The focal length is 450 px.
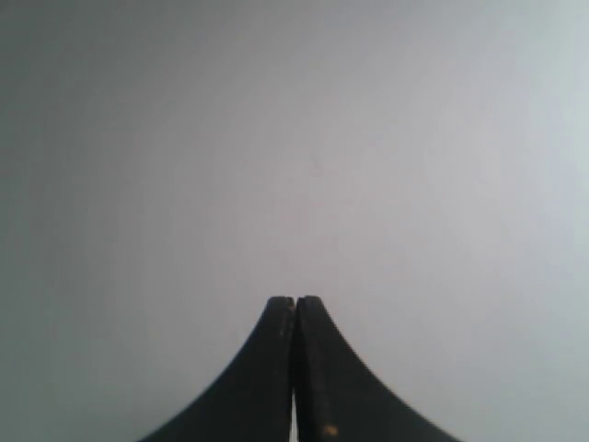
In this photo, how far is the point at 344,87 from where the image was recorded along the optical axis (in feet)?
1.298

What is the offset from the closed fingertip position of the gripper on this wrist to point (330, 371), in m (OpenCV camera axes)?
(0.007, -0.002, -0.040)

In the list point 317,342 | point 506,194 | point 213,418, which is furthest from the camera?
point 506,194

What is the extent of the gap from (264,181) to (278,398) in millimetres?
307

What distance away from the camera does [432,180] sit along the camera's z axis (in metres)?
0.376

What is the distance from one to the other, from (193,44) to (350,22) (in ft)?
0.464

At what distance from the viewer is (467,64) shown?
403 mm

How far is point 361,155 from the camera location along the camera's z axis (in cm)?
38.1

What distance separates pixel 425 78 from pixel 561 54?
125 millimetres

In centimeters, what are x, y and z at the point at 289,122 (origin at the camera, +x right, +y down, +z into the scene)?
(-0.3, -7.0, 38.7)

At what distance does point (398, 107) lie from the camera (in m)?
0.392

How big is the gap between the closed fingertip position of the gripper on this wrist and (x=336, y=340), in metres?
0.030

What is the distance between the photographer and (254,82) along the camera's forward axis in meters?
0.396

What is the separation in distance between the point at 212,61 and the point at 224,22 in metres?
0.039

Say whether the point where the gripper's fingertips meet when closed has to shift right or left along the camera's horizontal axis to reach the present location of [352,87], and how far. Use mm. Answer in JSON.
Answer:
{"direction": "right", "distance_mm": 52}

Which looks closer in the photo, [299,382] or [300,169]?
[299,382]

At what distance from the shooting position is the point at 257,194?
37.1 centimetres

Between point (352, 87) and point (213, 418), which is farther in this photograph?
point (352, 87)

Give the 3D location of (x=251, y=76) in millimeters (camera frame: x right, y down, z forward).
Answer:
(-36, -111, 397)

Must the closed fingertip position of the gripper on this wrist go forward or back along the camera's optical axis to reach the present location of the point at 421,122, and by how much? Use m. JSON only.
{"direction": "forward", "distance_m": 0.269}

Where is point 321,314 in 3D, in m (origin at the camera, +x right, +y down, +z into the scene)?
(0.007, 0.025, 0.104)

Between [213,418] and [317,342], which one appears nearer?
[213,418]

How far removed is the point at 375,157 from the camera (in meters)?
0.380

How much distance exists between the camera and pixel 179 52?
1.316 ft

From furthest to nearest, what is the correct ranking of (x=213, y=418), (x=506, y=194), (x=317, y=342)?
1. (x=506, y=194)
2. (x=317, y=342)
3. (x=213, y=418)

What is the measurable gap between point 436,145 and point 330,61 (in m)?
0.118

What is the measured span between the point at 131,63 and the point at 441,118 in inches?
10.72
